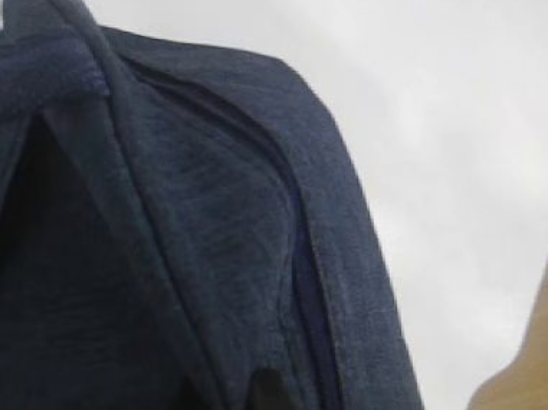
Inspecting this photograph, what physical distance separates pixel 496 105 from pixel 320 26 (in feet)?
0.563

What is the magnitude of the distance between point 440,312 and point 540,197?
15.7cm

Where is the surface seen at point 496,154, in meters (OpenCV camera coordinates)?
(0.184, -0.041, 0.610)

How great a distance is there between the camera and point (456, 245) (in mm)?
553

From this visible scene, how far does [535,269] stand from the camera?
1.889ft

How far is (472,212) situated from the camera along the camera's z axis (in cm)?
57.4

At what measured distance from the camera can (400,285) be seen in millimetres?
517

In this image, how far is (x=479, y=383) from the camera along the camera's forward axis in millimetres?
511

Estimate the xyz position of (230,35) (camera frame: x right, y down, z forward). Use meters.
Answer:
(-0.033, -0.130, 0.547)

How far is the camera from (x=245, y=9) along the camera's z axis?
56.4cm

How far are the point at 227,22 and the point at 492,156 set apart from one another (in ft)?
0.803

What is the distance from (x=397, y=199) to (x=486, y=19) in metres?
0.232

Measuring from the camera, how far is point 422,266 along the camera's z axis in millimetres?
532

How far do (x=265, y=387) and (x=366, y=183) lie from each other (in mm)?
442

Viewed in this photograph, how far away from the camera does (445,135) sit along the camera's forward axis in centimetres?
59.5

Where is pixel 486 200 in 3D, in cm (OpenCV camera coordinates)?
(17.0, -0.3, 58.5)

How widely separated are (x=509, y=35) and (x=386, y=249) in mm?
278

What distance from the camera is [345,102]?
566mm
